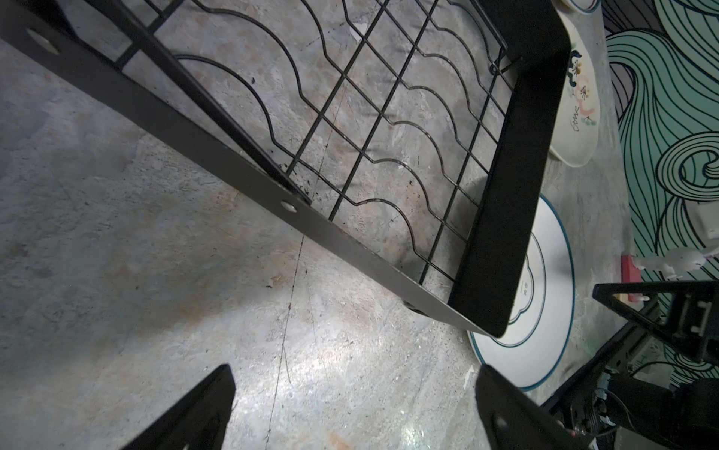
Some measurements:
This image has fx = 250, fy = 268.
From where the picture was taken, the surface at (573, 421) is about 30.8cm away.
The surface at (266, 319) sits 16.7cm from the camera.
The surface at (525, 316) sits 30.0cm from the camera.
